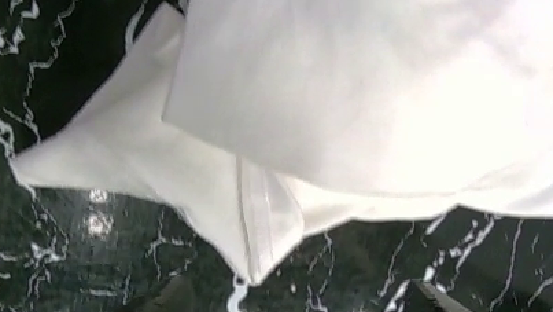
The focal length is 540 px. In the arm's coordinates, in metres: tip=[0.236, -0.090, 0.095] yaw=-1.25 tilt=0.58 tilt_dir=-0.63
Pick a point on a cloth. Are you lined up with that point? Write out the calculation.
Cloth: at (378, 59)
Spot straight below the gripper: (217, 192)
Offset right in the picture ≈ 0.049 m
Offset up in the picture ≈ 0.049 m
Picture right, in the arm's axes = (cos(yaw), sin(yaw)) = (cos(-1.25), sin(-1.25)) = (0.315, -0.949)
Picture up, in the arm's axes = (-sin(yaw), cos(yaw)) = (0.949, 0.315)
Move = offset right · picture right + offset up · picture up = 0.049 · (0.315, -0.949) + 0.049 · (0.949, 0.315) = (0.062, -0.031) m
Target = tip + move = (0.236, -0.090) + (0.062, -0.031) = (0.298, -0.121) m
Length of the move = √(0.062² + (-0.031)²) = 0.069 m
Lined up (within 0.02 m)? 0.069 ≥ 0.02, so no
